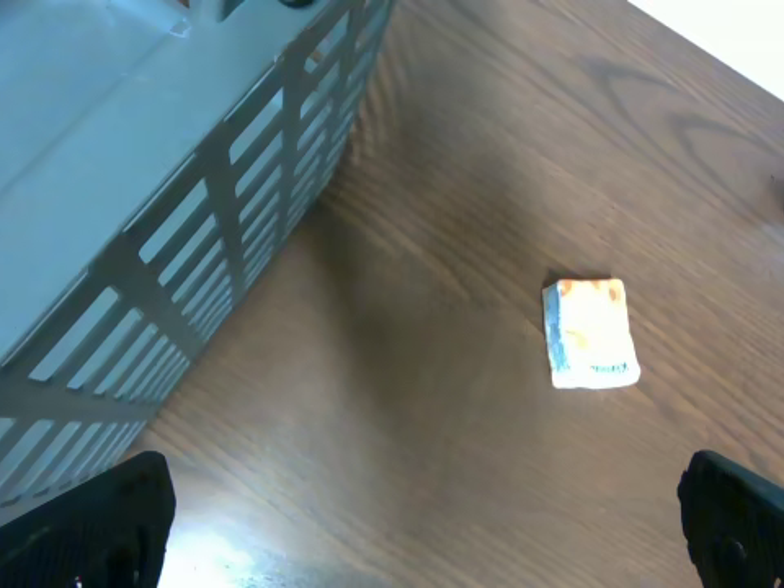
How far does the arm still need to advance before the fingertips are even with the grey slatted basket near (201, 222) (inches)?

3.5 inches.

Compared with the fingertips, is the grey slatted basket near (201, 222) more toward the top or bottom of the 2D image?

Top.

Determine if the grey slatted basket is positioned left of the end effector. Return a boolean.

True

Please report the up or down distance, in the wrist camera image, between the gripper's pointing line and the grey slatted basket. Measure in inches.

0.8 inches up.

